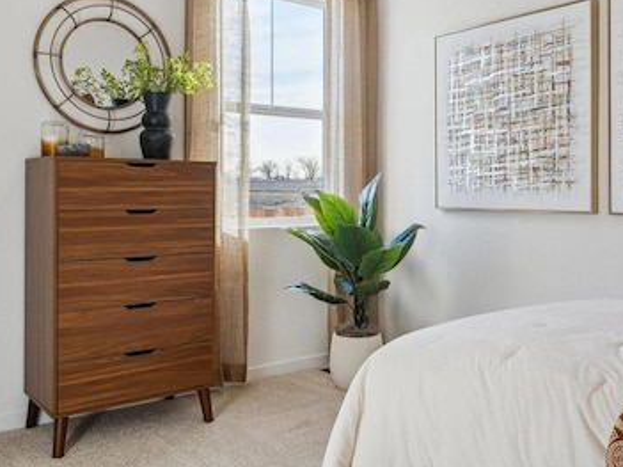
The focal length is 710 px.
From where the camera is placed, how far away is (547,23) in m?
3.26

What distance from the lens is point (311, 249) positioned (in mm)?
4130

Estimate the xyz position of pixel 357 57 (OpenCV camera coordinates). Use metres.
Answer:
(0.27, -1.03, 4.13)

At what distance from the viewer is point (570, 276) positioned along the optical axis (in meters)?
3.24

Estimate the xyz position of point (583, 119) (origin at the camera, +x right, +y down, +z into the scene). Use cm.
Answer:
(122, -51, 312)

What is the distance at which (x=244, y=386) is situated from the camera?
3.79 meters

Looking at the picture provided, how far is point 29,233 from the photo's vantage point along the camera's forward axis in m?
3.11

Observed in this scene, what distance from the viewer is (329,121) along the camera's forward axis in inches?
160

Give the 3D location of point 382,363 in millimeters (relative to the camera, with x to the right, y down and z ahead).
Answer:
(215, 389, 2134)

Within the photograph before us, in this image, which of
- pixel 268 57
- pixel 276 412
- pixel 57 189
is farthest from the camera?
pixel 268 57

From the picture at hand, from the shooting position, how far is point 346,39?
13.4ft

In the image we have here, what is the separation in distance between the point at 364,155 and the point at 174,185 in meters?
1.49

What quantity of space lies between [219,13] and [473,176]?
1.55 m

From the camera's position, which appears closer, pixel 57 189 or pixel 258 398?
pixel 57 189

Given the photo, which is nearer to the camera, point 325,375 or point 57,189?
point 57,189

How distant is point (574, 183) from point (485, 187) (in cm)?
52

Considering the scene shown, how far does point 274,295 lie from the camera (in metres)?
4.02

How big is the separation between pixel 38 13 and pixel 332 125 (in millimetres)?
1641

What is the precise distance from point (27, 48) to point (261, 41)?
4.10ft

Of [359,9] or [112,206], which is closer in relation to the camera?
[112,206]

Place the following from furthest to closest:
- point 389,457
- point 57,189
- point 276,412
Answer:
1. point 276,412
2. point 57,189
3. point 389,457

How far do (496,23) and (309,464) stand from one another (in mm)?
2277

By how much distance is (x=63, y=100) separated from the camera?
3.26 metres
